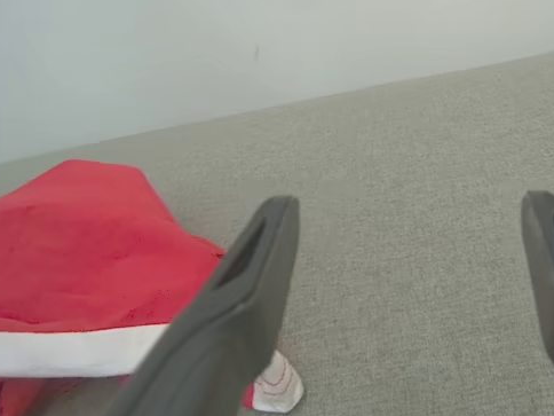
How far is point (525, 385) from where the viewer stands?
211 mm

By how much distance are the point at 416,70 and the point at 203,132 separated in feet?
0.96

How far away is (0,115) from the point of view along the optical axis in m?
0.77

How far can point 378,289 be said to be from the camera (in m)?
0.28

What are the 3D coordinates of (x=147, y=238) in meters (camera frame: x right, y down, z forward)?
(-0.061, 0.015, 0.295)

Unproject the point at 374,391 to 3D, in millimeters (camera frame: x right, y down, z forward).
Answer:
(41, 78, 236)

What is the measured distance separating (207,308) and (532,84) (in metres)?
0.40

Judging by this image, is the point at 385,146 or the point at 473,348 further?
the point at 385,146

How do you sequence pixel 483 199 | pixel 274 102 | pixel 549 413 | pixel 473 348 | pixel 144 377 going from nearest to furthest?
pixel 144 377 → pixel 549 413 → pixel 473 348 → pixel 483 199 → pixel 274 102

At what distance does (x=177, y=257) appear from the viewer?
0.29 meters

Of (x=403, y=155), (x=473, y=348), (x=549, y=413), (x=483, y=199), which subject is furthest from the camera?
(x=403, y=155)

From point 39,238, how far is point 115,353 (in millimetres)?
85

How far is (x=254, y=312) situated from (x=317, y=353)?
0.18 m

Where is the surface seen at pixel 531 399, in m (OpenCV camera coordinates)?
(0.100, 0.078, 0.206)

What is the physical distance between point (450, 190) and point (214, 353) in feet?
0.87

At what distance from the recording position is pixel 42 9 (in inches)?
26.96

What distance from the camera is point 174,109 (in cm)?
72.8

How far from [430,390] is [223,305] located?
168 millimetres

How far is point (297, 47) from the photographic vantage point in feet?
2.17

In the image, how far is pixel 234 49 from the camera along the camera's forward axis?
67.6 cm

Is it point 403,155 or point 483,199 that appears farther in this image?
point 403,155

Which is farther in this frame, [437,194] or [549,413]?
[437,194]

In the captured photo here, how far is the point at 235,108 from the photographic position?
71.4 cm
